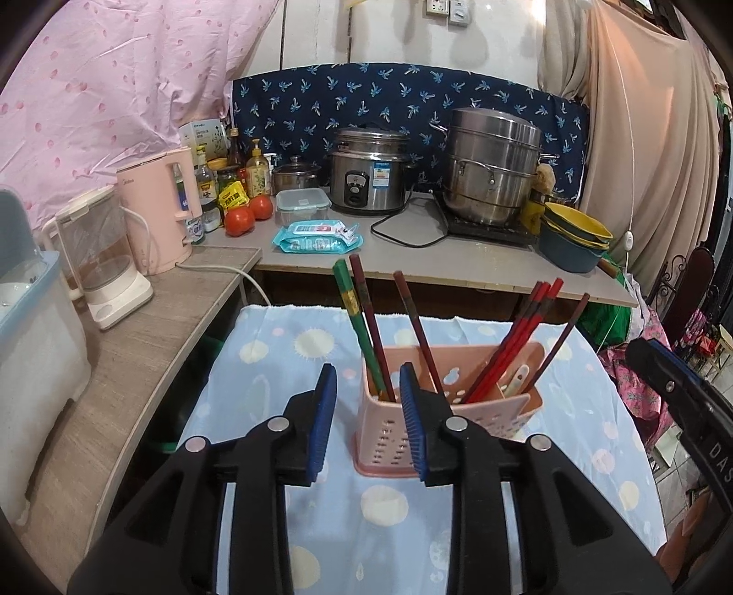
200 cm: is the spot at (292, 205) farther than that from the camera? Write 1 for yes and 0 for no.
0
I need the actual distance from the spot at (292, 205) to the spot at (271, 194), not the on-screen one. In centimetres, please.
28.5 cm
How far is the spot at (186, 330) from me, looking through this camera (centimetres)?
36.2 cm
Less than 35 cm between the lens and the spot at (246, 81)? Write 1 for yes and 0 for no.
0
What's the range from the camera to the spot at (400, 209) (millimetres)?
874 mm
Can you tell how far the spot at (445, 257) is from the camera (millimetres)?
647 mm
